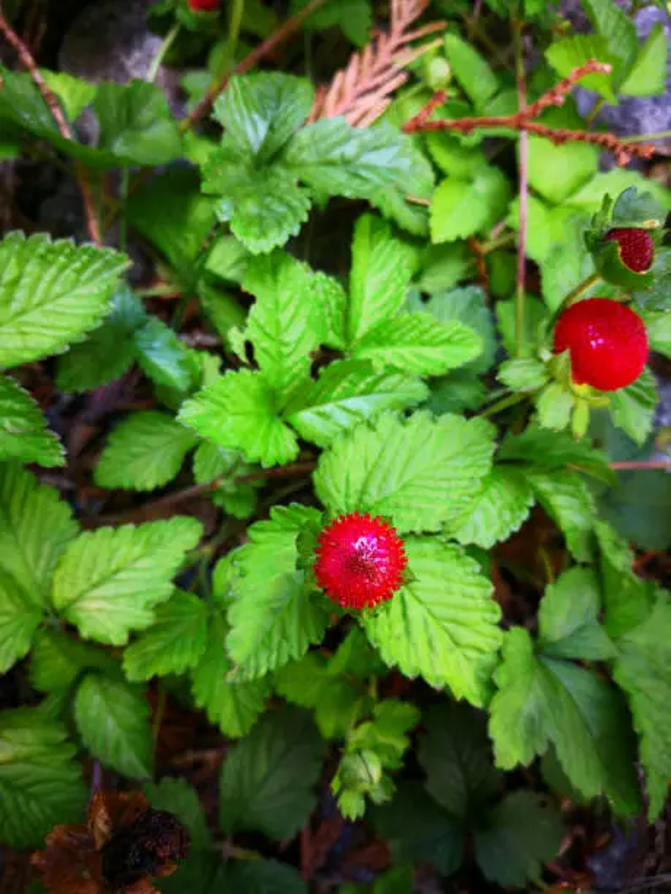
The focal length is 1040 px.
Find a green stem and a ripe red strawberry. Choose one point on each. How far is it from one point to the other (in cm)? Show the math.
Green stem: at (162, 51), depth ~ 18.3 cm
Ripe red strawberry: at (360, 561), depth ~ 12.4 cm
Difference in the image plane ~ 9.0 cm
Depth difference = 18.3 - 12.4 = 5.9 cm
Straight-line distance = sqrt(difference in the image plane**2 + depth difference**2) = sqrt(9.0**2 + 5.9**2) = 10.8 cm
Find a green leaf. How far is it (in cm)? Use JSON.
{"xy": [563, 722], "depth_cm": 15.7}
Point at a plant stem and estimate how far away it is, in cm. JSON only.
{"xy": [522, 192], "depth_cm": 17.4}
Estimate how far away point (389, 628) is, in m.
0.14
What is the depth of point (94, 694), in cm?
15.5
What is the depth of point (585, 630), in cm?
16.2
